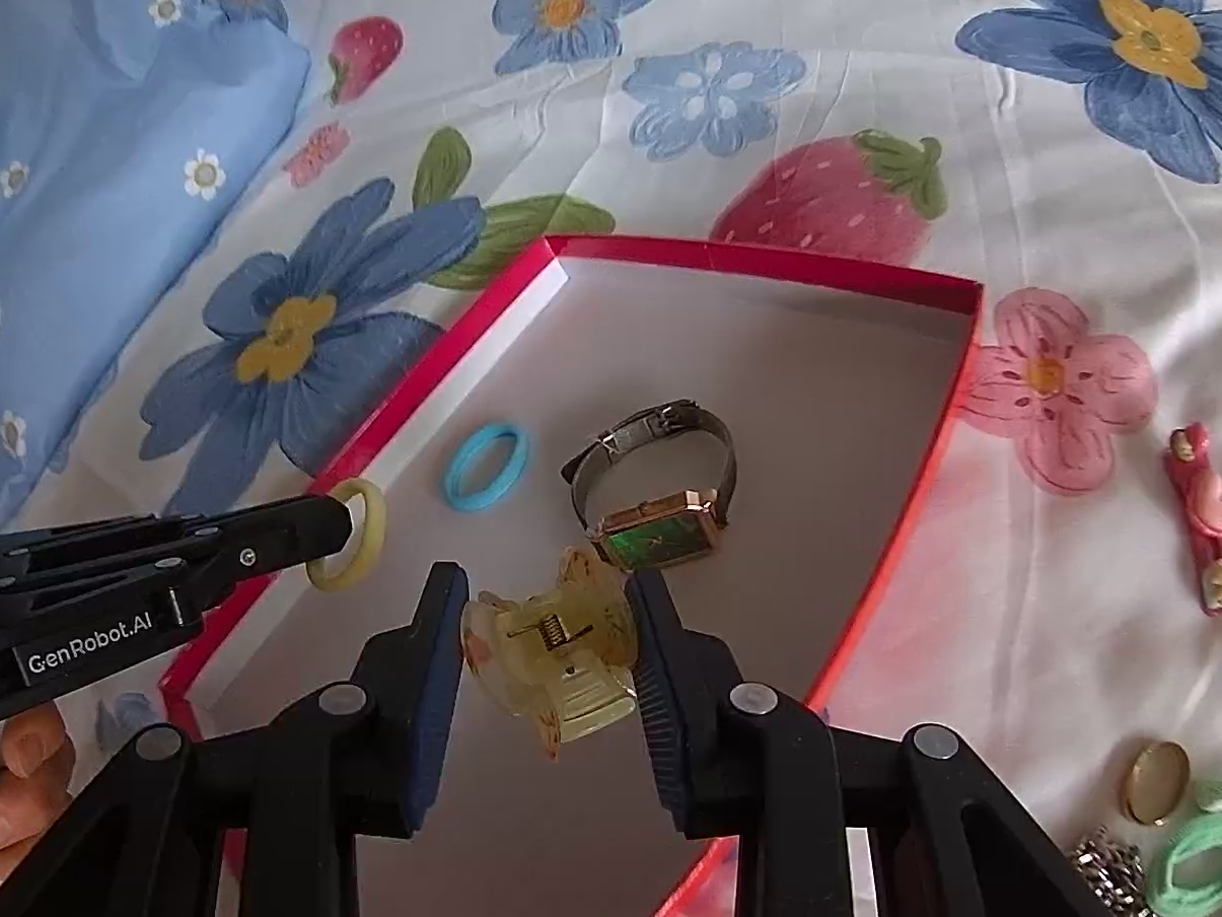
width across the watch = 5.8 cm
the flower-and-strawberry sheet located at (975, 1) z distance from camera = 25.5 cm
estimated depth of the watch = 17.7 cm
